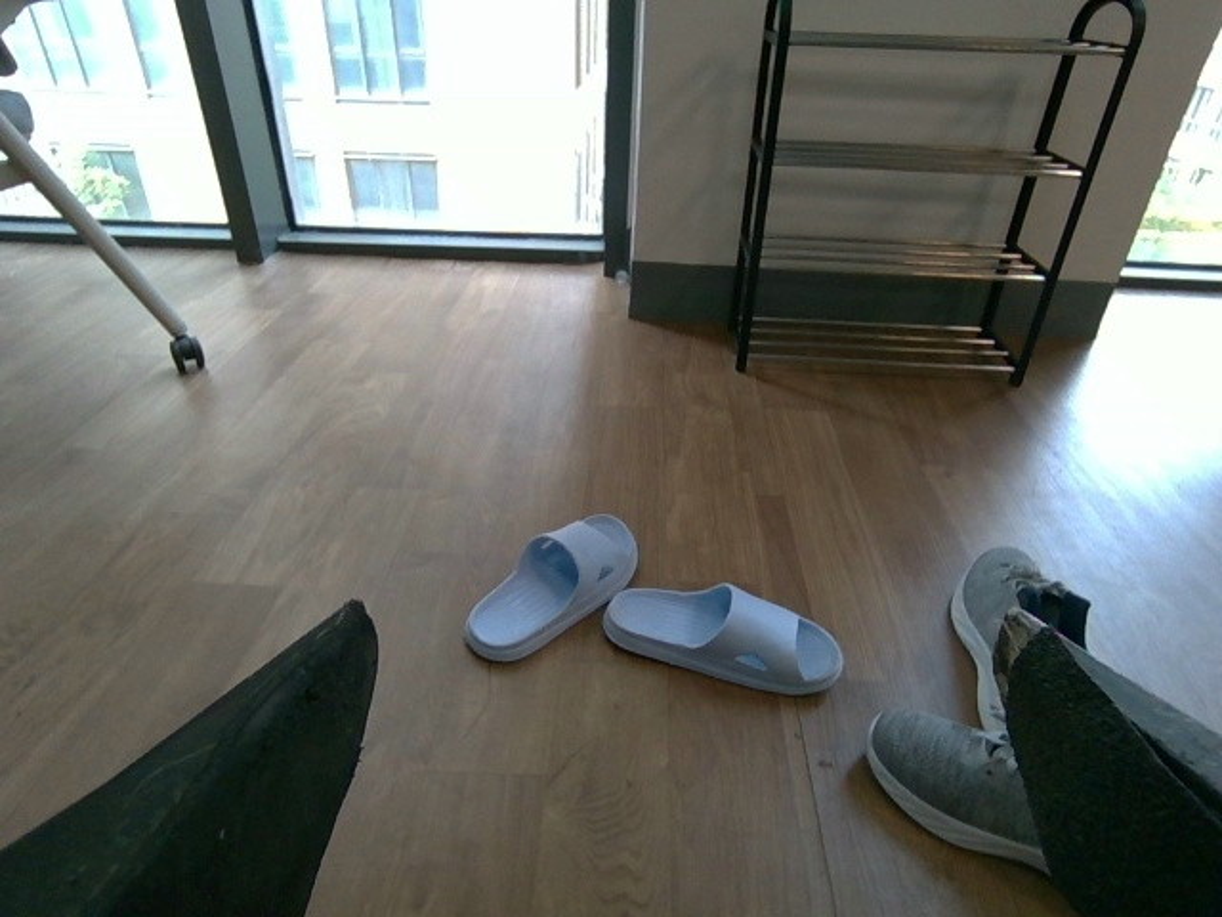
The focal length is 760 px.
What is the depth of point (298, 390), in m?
1.22
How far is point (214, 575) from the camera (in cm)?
83.4
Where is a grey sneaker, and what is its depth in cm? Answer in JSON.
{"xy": [948, 772], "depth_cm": 59.4}
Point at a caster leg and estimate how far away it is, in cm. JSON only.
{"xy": [184, 348], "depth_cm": 129.0}
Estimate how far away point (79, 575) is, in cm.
83.3
